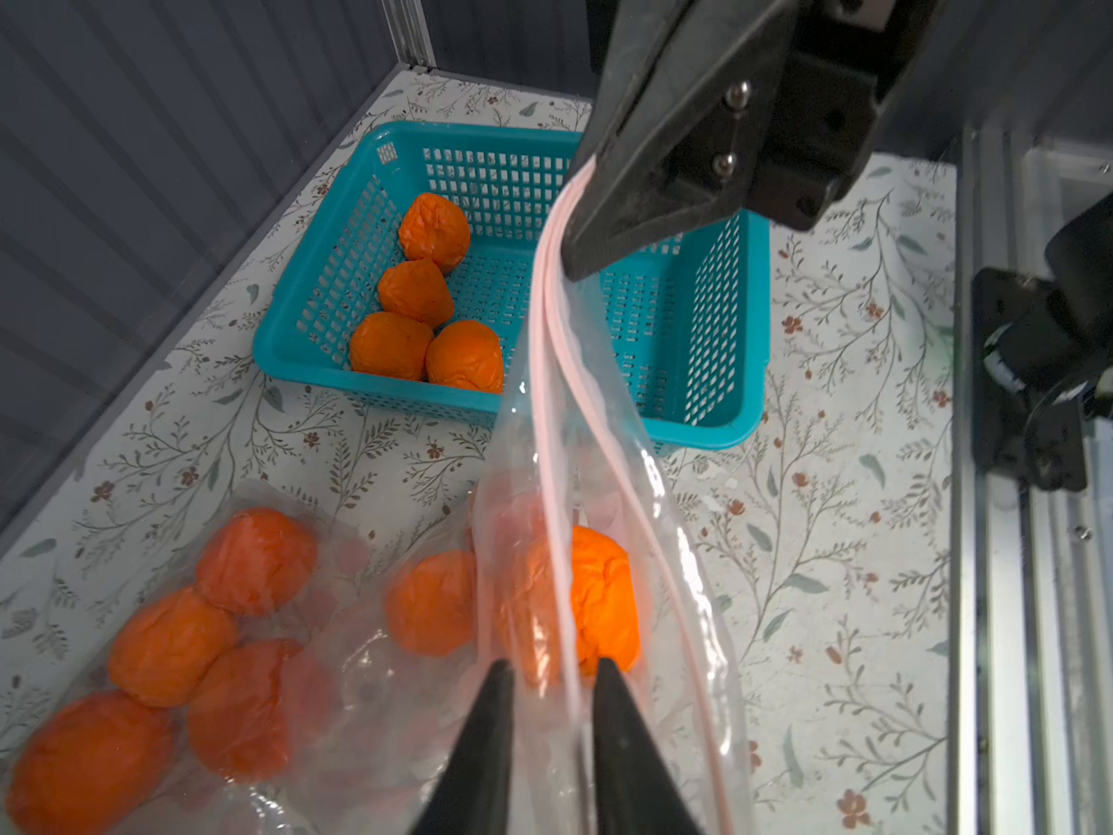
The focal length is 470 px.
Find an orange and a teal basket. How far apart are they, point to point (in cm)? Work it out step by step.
Orange: pixel (176, 636), depth ≈ 28.8 cm
Teal basket: pixel (686, 291), depth ≈ 44.8 cm
Difference across the image ≈ 43.3 cm
Depth difference = 44.8 − 28.8 = 16.0 cm
Straight-line distance = √(difference across the image² + depth difference²) = √(43.3² + 16.0²) = 46.2 cm
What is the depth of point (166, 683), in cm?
28.3
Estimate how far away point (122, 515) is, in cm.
39.6
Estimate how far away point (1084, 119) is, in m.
0.49
